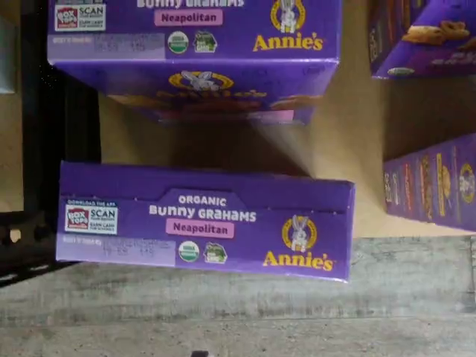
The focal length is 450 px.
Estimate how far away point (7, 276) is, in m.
0.264
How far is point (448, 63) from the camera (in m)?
0.346
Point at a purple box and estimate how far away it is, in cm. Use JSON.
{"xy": [124, 215], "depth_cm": 20.7}
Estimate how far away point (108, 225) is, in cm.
20.8
